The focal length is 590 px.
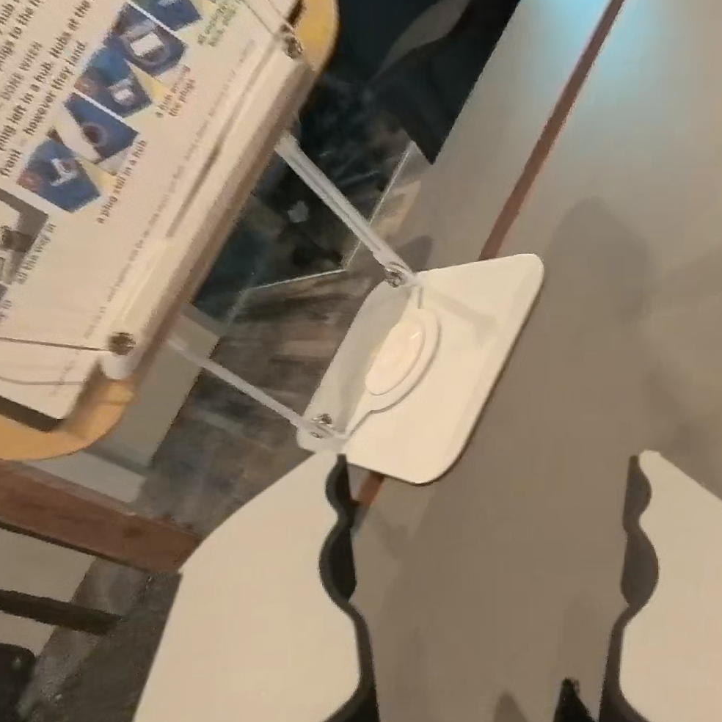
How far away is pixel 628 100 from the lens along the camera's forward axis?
409 mm

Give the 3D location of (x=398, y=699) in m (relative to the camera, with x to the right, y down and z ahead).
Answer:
(0.018, 0.172, 0.273)

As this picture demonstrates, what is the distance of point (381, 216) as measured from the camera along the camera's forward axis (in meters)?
2.860

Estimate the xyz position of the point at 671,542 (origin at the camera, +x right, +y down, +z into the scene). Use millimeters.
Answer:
(51, 29, 85)

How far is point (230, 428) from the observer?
2.953 m

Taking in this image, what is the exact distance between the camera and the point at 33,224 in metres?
0.354

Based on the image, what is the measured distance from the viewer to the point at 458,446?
1.121ft

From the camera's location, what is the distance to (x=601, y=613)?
8.31 inches

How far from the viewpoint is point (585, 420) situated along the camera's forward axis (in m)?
0.279

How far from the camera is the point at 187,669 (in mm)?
74

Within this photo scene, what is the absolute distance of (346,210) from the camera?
17.96 inches
